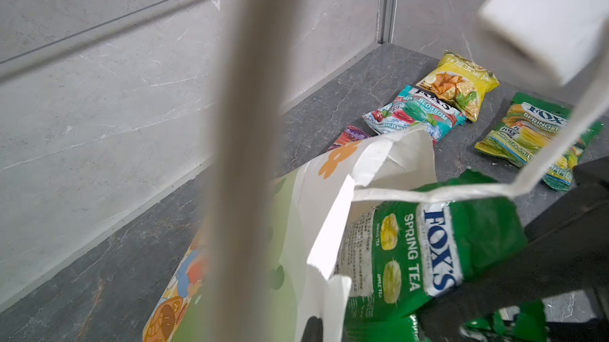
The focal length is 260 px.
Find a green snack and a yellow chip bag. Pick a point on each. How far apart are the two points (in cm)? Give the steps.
Green snack: pixel (533, 120), depth ≈ 44.6 cm
Yellow chip bag: pixel (459, 81), depth ≈ 49.0 cm
Gap in the image plane ≈ 13.2 cm
Depth gap = 49.0 − 44.6 = 4.4 cm
Straight-line distance = √(gap in the image plane² + depth gap²) = √(13.2² + 4.4²) = 13.9 cm
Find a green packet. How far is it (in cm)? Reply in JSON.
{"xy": [413, 249], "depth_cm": 12.0}
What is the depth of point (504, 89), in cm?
54.2
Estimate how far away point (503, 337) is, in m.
0.102
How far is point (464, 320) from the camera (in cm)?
10.3
